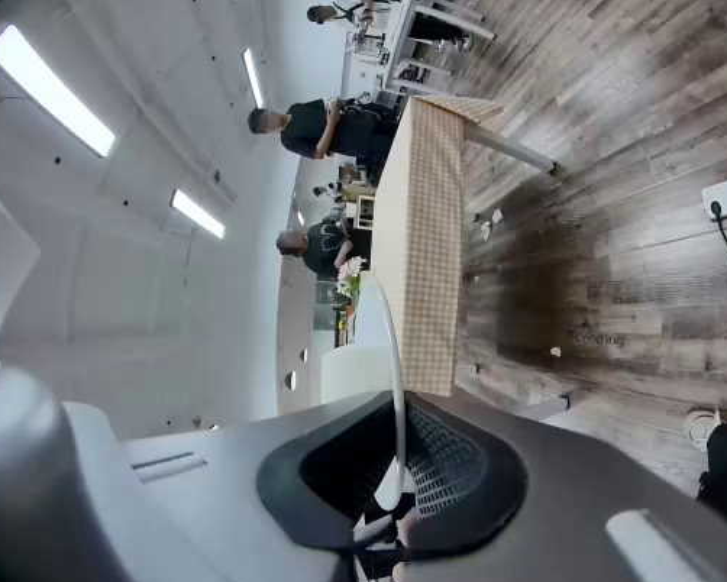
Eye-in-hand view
### Give me the range from the camera to the point at <448, 126>. Measure in m.
0.61 m.

### How far is the point at <594, 239> from me, looking through this camera (m)?
0.55 m.

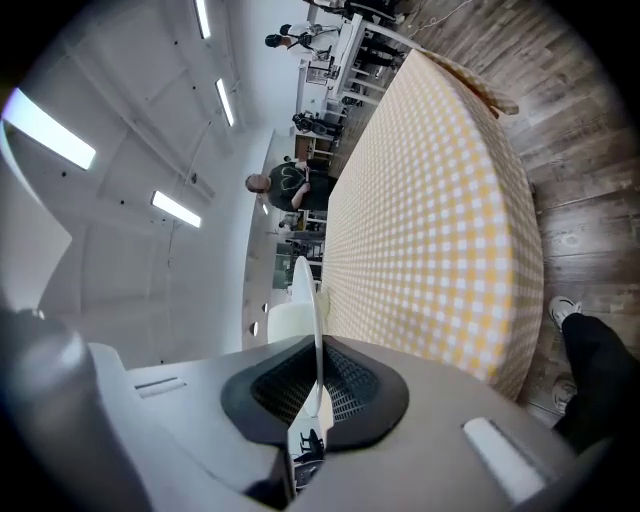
### Give me the range from the camera to the checked table located at <430, 221>. Measure in m.
0.17 m.

### How far is the point at <365, 325> from me, looking through this camera (m)?
0.31 m.

